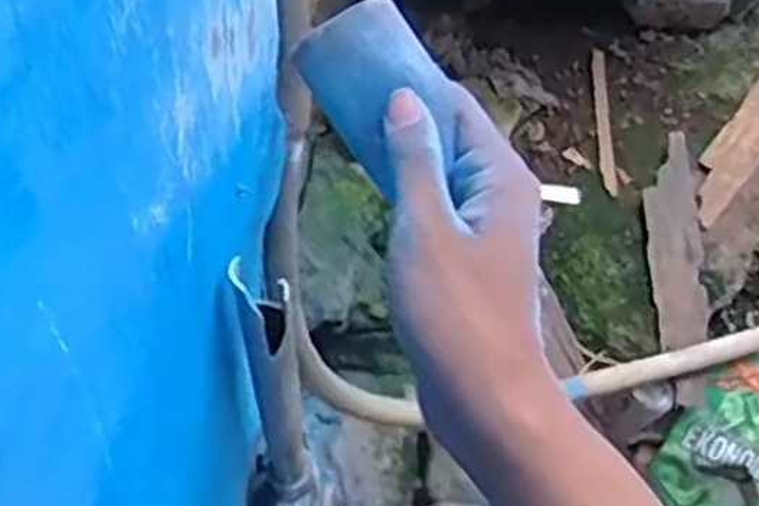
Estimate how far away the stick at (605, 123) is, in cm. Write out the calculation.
Edge pixels: (594, 48), (612, 197)
Real span ≈ 13.5 cm
Span in the image = sqrt((612 - 594)^2 + (197 - 48)^2) = 150 px
Focal length ≈ 980 px
Distance from the camera = focal length * real span / span in the image = 980 * 13.5 / 150 = 88.2 cm
